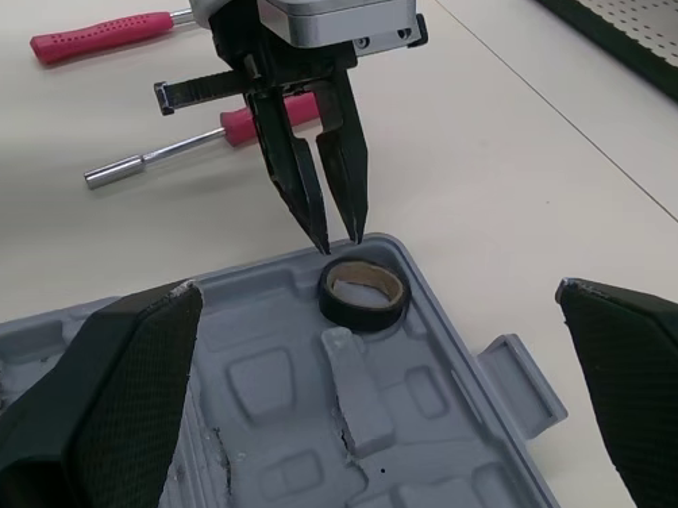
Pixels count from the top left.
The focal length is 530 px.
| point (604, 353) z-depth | 8.6 cm. |
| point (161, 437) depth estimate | 8.0 cm. |
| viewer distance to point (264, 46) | 19.4 cm. |
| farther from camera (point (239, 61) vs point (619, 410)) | Point (239, 61). |
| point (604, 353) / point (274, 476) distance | 15.6 cm. |
